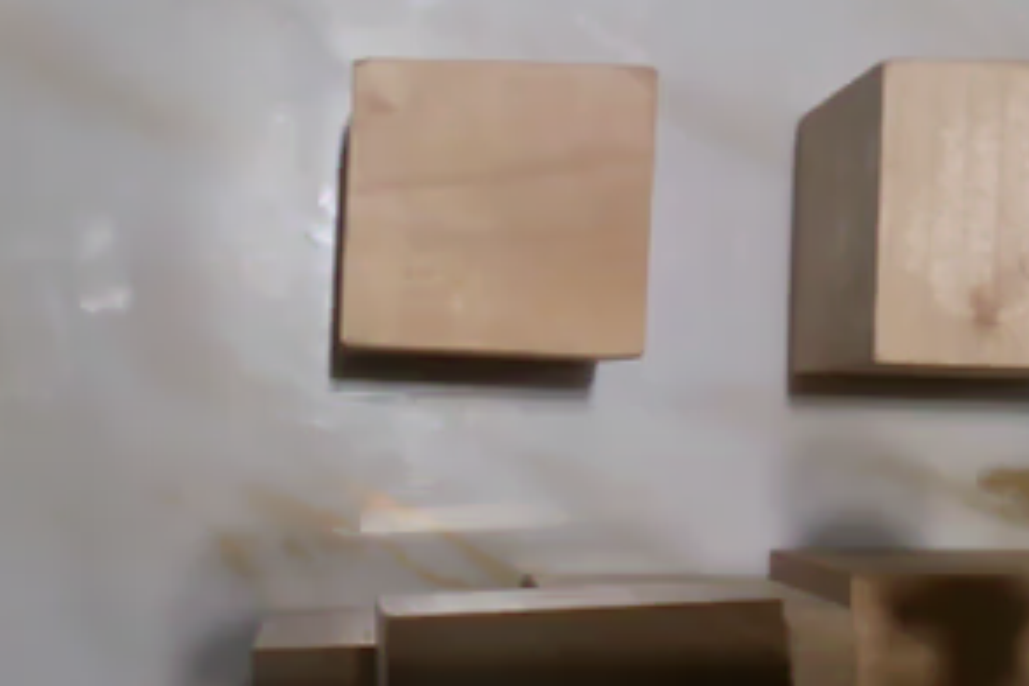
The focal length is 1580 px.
What should the robot do to move the cube at pixel (498, 148) to where the top block at pixel (988, 239) is? Give the distances along the camera's left/right, up/down and forward/back.
Answer:
7.6 centimeters right, 1.5 centimeters down, 0.3 centimeters back
Is the cube at pixel (498, 148) under 2.6 centimeters across? Answer yes or no.
Answer:
No
